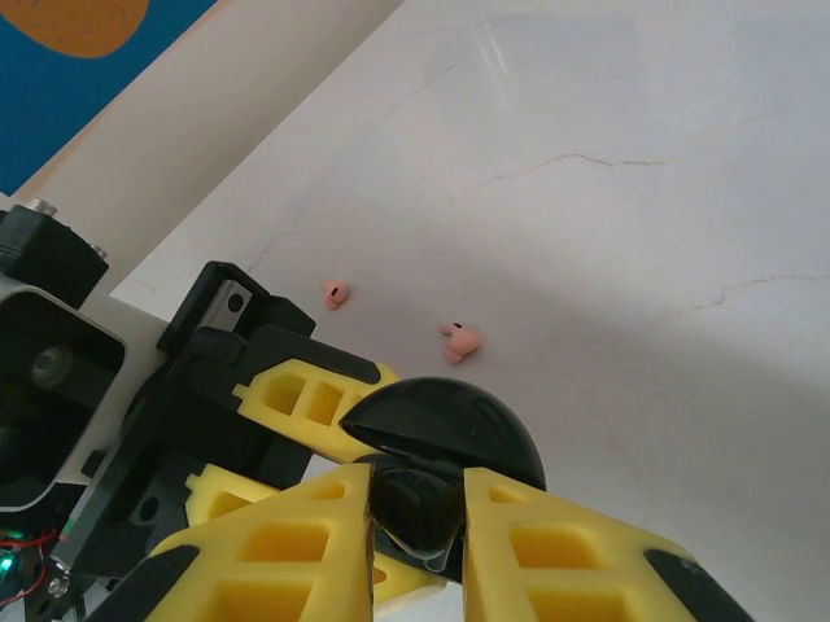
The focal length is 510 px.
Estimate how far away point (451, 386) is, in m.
0.11
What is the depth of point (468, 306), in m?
0.33
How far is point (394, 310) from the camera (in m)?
0.36
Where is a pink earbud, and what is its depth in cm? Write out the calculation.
Pixel: (464, 342)
Endpoints: (446, 344), (480, 339)
Size in the image = √((480 − 446)² + (344 − 339)²) = 34 px
Actual size ≈ 2.1 cm
Depth = focal length × actual size / size in the image = 510 × 2.1 / 34 = 31.5 cm
